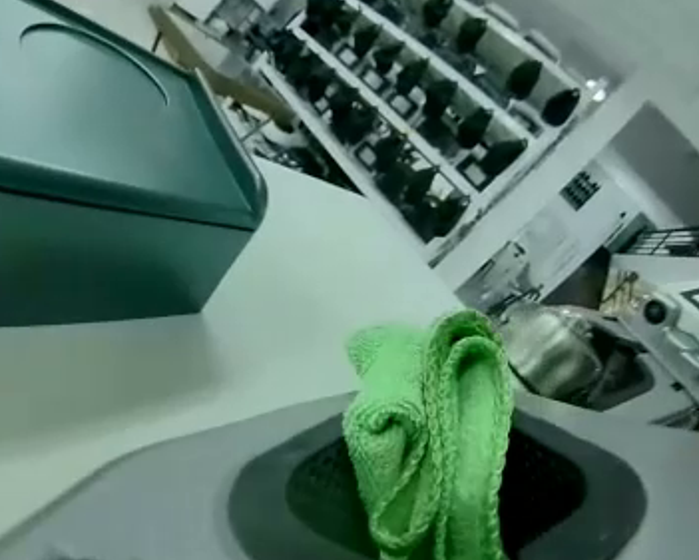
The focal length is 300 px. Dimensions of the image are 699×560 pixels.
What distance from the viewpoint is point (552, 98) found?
3.720ft

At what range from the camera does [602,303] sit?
436.3cm

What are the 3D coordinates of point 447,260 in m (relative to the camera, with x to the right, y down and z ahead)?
(0.674, -0.131, 2.020)

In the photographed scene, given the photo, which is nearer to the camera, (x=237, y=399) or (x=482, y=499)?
(x=482, y=499)

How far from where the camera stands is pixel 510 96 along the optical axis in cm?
129.1

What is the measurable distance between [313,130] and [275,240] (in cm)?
179.8

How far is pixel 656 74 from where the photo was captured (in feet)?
3.72

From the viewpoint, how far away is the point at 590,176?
5899 mm

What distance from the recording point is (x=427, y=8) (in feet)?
4.44

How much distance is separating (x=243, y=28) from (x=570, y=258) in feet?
20.30

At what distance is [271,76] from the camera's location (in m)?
1.98

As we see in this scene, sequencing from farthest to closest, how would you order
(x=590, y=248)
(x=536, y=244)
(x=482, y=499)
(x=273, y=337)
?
(x=536, y=244), (x=590, y=248), (x=273, y=337), (x=482, y=499)

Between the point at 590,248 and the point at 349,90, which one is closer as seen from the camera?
the point at 349,90

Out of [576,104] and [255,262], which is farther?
[576,104]

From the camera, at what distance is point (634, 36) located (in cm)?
113.5

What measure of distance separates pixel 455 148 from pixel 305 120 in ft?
3.28

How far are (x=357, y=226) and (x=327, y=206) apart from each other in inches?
2.56

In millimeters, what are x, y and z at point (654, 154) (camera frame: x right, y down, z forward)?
(5576, -2234, 3475)

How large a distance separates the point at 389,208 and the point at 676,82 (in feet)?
7.78

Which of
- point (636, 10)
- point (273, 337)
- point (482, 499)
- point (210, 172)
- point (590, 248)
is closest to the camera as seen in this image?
point (482, 499)

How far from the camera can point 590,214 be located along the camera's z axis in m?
5.59

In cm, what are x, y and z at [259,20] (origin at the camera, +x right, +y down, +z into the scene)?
(-176.5, -423.7, 407.8)

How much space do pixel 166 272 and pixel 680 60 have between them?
2.90 metres
